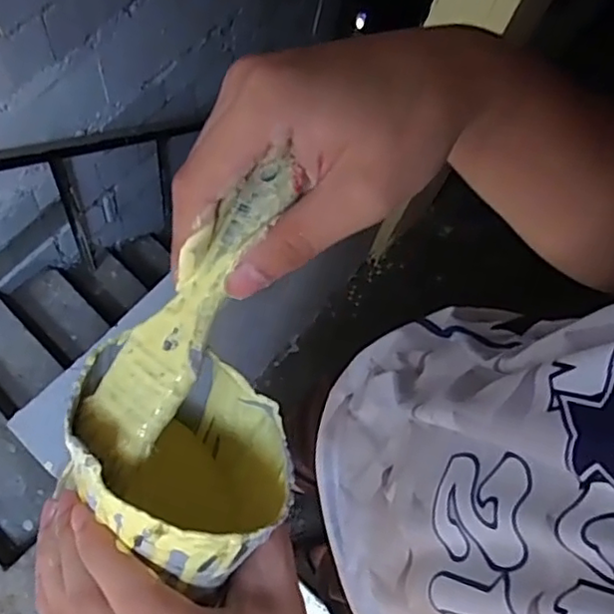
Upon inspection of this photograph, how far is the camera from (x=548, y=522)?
307 millimetres

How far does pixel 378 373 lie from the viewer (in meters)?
0.640

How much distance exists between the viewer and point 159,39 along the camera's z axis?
2.505 metres

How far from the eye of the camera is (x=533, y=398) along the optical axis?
0.328m

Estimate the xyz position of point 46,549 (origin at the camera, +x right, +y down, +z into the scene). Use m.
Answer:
(-0.111, 0.103, 0.246)

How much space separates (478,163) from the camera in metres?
0.313

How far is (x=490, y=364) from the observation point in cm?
45.7

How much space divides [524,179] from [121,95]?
2.449 m

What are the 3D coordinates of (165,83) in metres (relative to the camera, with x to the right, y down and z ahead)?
(-0.623, -0.961, 2.669)

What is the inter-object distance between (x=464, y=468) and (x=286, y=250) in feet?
0.799

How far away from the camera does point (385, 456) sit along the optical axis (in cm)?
58.2

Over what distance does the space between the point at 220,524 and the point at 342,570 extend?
409mm

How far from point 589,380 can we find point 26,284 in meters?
2.675

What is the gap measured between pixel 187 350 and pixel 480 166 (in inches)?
6.59

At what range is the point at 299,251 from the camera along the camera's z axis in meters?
0.237

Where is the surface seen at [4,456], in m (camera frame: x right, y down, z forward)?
(-1.076, 0.532, 2.045)

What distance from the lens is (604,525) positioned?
275 mm
